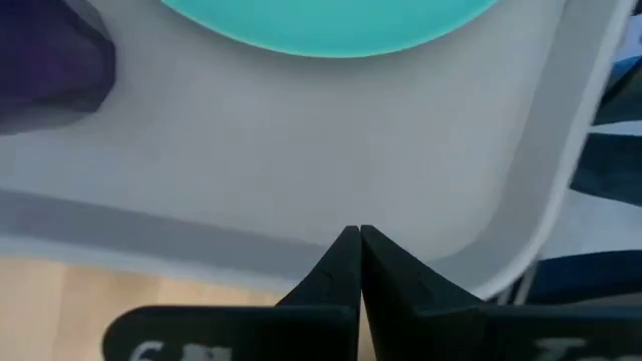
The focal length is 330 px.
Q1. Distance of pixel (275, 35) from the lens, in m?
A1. roughly 0.16 m

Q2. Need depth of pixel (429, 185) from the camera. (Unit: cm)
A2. roughly 20 cm

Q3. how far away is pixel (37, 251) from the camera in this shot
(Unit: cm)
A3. roughly 16 cm

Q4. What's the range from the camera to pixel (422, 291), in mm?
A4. roughly 63 mm

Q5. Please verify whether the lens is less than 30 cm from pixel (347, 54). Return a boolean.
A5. true

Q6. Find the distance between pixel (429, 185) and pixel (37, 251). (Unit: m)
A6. roughly 0.22 m

